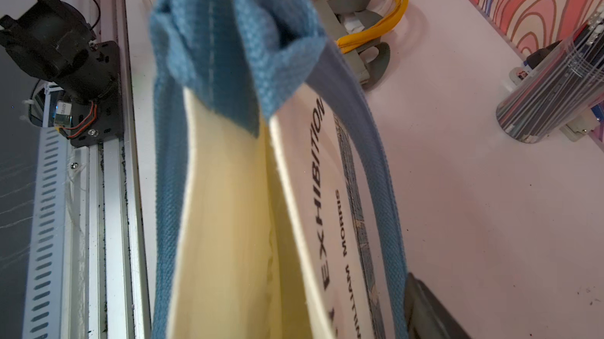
Question: gripper has to go right for the pencil cup at x=564, y=85? Reply YES or NO.
Answer: YES

Question: how far up or down should you move the gripper, in its own frame, to line up on the pencil cup at x=564, y=85 (mm)?
Answer: 7 millimeters up

Question: How far must the jaws travel forward to reach the level of the pencil cup at x=564, y=85 (mm)?
Answer: 273 millimeters

